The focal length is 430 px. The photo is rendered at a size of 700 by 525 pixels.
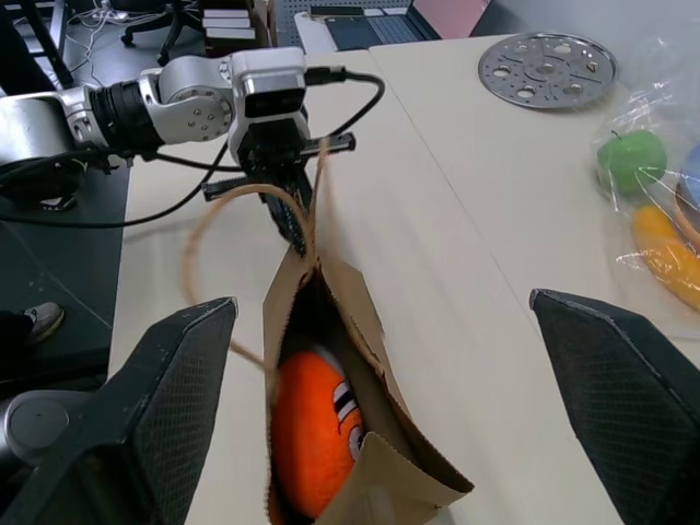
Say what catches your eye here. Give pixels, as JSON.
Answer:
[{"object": "paper bag", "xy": [361, 459]}]

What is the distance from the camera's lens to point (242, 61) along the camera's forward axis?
10.17 inches

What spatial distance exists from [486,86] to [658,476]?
2.339ft

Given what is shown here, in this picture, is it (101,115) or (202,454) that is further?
(101,115)

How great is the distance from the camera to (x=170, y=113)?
33.8 centimetres

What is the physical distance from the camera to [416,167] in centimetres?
55.8

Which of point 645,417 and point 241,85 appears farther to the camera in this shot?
point 241,85

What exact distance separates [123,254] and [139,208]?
62mm

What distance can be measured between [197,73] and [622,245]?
472 mm

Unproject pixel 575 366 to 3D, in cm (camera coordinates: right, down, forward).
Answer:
(4.6, 2.1, 8.5)

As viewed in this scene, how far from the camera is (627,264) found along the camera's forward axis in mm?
465

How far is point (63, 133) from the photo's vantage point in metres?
0.331

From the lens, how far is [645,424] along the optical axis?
0.064 m

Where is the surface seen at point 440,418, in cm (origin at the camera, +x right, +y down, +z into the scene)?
(8.4, 13.4, 36.7)

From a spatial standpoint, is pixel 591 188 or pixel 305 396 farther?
pixel 591 188

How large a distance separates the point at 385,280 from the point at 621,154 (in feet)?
1.023

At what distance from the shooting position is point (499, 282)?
0.456m

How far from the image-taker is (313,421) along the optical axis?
262 millimetres
